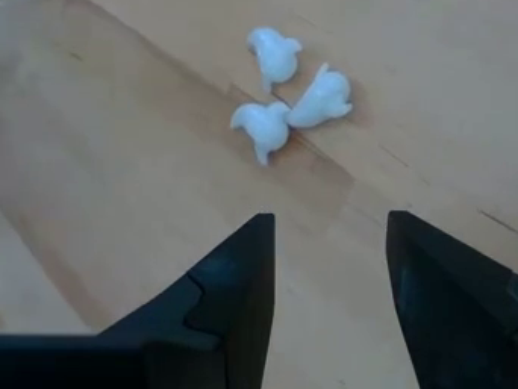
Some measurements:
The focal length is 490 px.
> how far r the fingers from the tiny white trinket near [276, 49]
A) 101 mm
B) 429 mm
C) 208 mm
A
> Looking at the image, is the small white trinket near [256, 117] situated on the gripper's left or right?
A) left
B) right
A
> What's the approach-axis offset to the small white trinket near [256, 117] from the fingertips?
A) 235 mm
B) 54 mm
C) 88 mm
D) 144 mm
C
